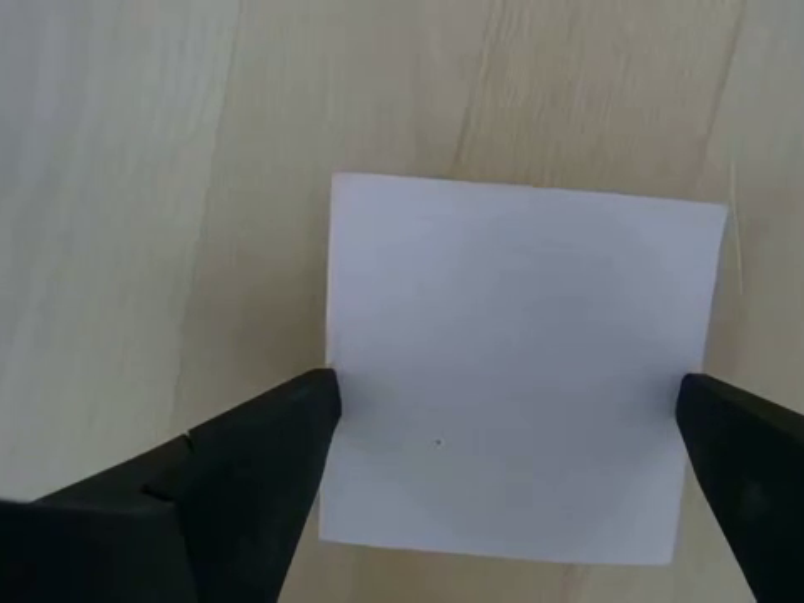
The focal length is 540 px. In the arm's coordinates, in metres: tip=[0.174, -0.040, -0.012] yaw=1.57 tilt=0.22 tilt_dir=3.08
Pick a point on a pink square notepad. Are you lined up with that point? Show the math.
Pink square notepad: at (521, 350)
Where the gripper would land: (507, 401)
Error right in the image ~ 0.003 m
Error up in the image ~ 0.012 m
Image right, in the arm's axes = (cos(yaw), sin(yaw)) = (cos(1.57), sin(1.57)) = (0.001, 1.000)
Image up, in the arm's axes = (-sin(yaw), cos(yaw)) = (-1.000, 0.001)
Move = error right * image right + error up * image up = 0.003 * (0.001, 1.000) + 0.012 * (-1.000, 0.001) = (-0.012, 0.003) m
Target = tip + move = (0.174, -0.040) + (-0.012, 0.003) = (0.162, -0.037) m
Length of the move = sqrt((-0.012)**2 + 0.003**2) = 0.012 m
Lined up (within 0.02 m)? 0.012 < 0.02, so yes
